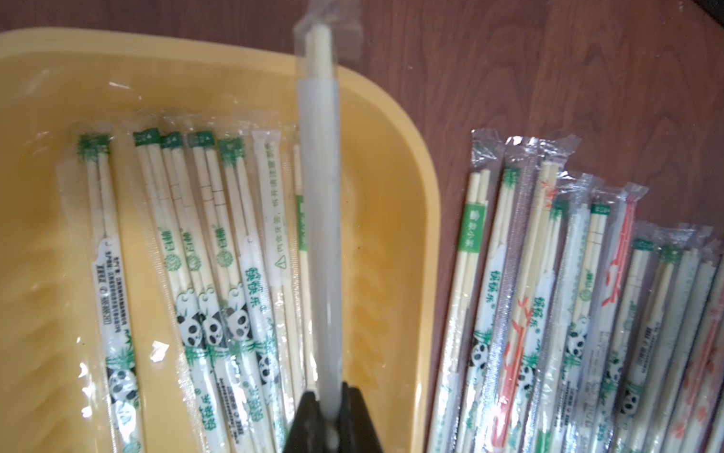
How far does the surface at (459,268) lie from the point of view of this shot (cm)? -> 20.2 cm
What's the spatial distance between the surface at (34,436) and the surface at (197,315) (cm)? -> 7.5 cm
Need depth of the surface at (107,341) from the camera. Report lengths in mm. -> 142 mm
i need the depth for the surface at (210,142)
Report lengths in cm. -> 14.0 cm
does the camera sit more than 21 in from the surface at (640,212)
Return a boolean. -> False
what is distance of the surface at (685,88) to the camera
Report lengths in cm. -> 22.8 cm
